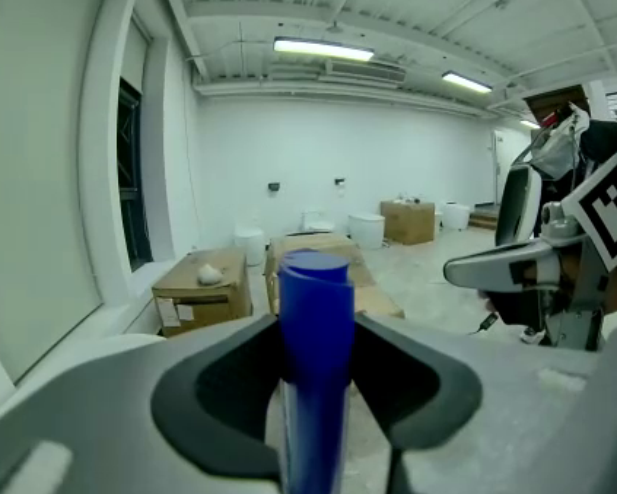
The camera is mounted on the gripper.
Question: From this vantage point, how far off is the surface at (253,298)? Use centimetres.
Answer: 202.2 cm.

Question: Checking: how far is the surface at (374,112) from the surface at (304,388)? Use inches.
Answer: 157.0 in.

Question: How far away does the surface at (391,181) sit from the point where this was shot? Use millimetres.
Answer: 3549 mm.

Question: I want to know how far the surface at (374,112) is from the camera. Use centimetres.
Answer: 316.4 cm.

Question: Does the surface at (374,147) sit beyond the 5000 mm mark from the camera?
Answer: No.

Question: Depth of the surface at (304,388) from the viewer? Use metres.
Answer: 0.101 m.

